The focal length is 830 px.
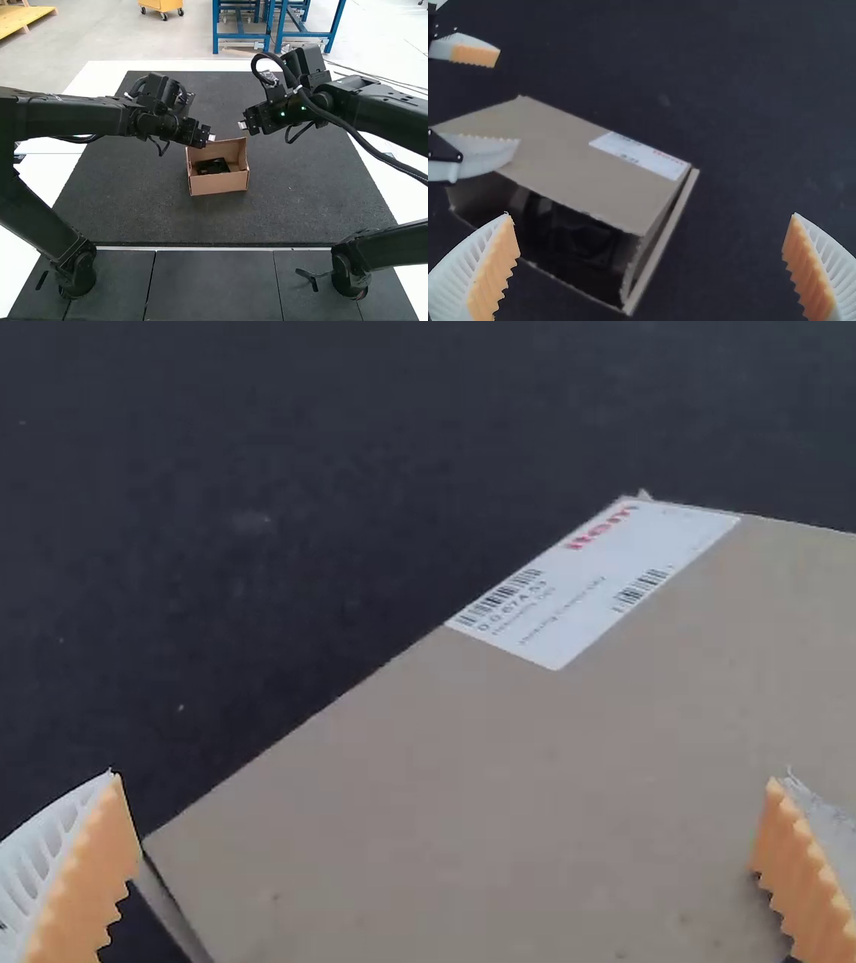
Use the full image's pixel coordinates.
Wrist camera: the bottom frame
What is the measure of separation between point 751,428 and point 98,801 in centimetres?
36.9

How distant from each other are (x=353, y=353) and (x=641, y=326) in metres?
0.159

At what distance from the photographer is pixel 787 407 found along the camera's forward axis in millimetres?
397

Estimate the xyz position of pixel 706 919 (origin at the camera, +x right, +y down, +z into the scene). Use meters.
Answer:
(0.049, 0.048, 0.131)

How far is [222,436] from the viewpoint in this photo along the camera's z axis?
0.340m

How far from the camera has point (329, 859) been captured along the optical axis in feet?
0.545

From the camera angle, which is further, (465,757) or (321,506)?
(321,506)

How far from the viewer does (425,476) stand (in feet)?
1.124

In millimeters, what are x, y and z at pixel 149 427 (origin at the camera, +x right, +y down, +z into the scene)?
(-125, -97, 339)

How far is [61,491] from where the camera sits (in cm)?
32.0

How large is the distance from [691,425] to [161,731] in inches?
11.13

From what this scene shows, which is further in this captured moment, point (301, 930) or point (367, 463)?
point (367, 463)

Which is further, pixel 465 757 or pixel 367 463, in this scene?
pixel 367 463

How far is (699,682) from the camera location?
0.594ft

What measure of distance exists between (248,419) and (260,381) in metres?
0.024

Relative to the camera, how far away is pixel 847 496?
37.6 cm

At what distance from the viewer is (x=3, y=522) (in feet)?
1.017
